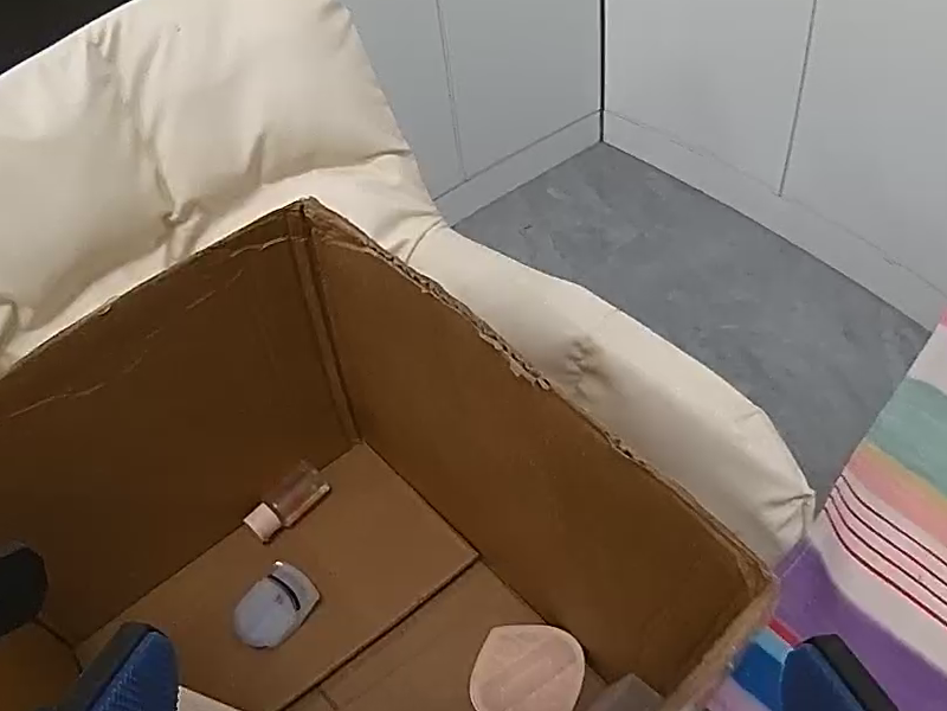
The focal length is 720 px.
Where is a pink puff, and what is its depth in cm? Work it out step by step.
Position in the image: (527, 676)
Opposite edges: (472, 665), (582, 689)
Span in pixels = sqrt((582 - 472)^2 + (689 - 665)^2) = 113 px
True span: about 6.7 cm
Distance from the camera = focal length * true span / span in pixels = 720 * 6.7 / 113 = 42.7 cm
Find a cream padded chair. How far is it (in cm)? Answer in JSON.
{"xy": [115, 175], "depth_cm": 43.8}
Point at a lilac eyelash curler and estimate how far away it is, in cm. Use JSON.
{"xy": [274, 608], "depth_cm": 44.2}
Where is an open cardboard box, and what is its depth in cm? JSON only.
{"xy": [92, 415], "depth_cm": 34.7}
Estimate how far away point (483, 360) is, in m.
0.307
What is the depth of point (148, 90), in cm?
43.5
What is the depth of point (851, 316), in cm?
113.3
